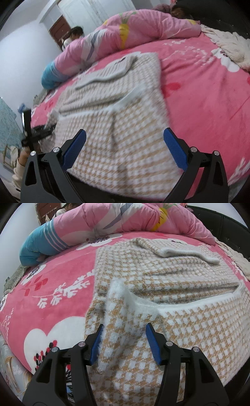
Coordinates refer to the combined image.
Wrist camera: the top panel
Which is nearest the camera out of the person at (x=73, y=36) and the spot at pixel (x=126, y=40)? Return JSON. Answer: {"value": "spot at pixel (x=126, y=40)"}
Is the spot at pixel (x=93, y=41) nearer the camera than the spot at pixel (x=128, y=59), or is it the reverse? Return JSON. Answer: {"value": "spot at pixel (x=128, y=59)"}
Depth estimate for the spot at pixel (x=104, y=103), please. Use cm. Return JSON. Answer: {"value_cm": 22.3}
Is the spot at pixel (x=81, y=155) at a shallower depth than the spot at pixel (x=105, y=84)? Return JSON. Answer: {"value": true}
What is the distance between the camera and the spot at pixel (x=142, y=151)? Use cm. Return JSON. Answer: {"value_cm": 12.3}
